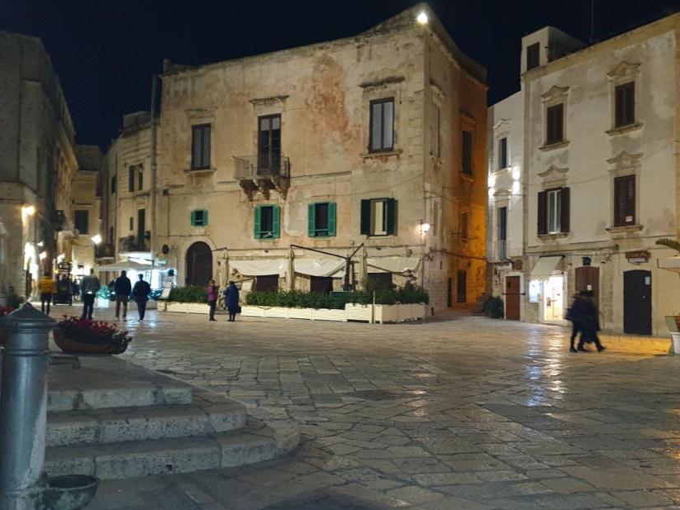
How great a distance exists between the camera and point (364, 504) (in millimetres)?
4120

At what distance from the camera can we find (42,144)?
105ft

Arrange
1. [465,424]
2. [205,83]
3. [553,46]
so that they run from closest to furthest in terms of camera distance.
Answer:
[465,424] → [553,46] → [205,83]

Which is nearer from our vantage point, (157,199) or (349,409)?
(349,409)

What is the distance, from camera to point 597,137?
23.8m

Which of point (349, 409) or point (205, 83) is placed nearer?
point (349, 409)

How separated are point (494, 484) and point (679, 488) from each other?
119 cm

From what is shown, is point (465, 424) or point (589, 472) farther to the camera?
point (465, 424)

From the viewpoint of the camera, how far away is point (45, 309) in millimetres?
22268

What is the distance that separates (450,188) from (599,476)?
2634 cm

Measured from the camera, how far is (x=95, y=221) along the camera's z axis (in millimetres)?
53213

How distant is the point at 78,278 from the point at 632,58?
133ft

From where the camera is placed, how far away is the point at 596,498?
4.28 metres

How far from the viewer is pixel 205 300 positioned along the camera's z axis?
27.5 metres

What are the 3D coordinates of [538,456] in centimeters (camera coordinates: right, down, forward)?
(152, 154, 532)

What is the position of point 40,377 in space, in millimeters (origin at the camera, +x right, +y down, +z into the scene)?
(-1432, 586, 3342)

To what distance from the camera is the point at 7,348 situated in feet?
10.8

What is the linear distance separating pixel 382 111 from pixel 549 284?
997 cm

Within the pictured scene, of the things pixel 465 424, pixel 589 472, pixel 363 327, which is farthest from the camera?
pixel 363 327

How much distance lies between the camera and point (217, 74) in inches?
1297

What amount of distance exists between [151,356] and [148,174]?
27.0 m

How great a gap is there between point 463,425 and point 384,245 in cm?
2234

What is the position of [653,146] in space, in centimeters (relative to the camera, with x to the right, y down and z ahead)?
(988, -340, 2196)
